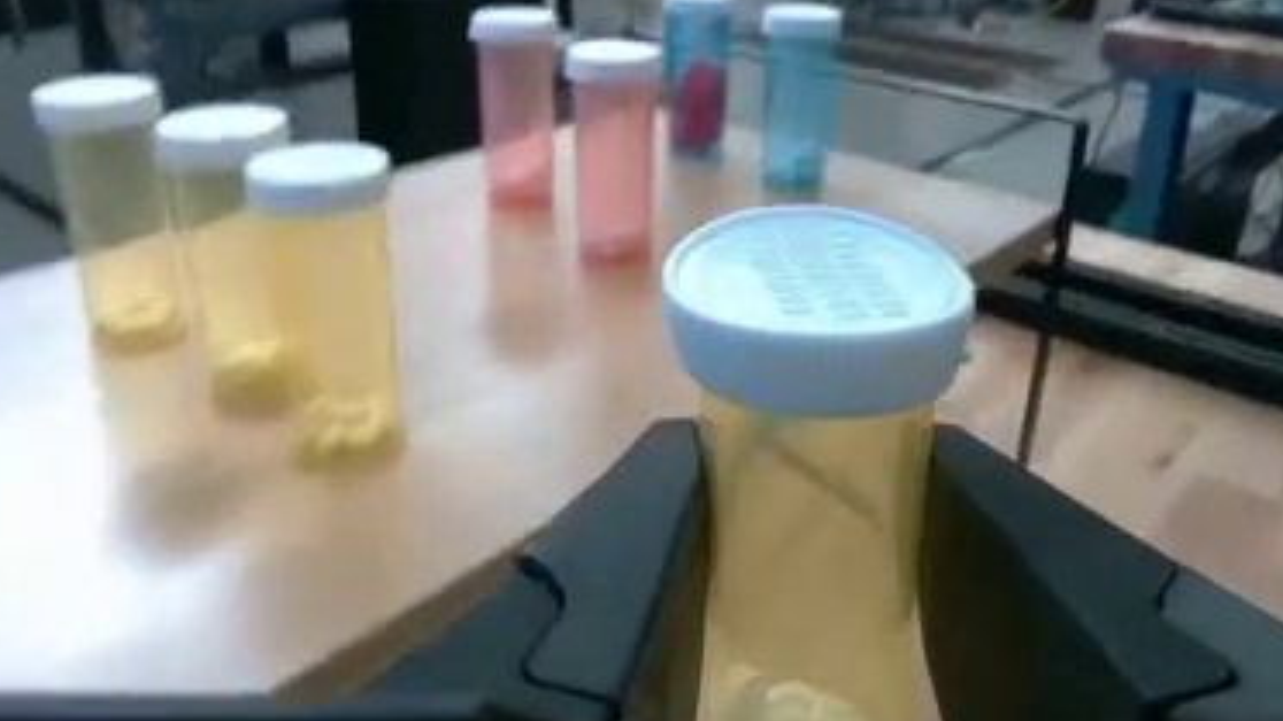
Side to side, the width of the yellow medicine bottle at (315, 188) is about 2.3 cm.
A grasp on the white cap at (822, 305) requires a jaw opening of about 2.3 cm.
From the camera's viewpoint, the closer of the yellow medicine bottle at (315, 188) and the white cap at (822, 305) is the white cap.
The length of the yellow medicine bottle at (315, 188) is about 6.6 cm.
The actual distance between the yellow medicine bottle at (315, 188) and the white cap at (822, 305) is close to 14.3 cm.
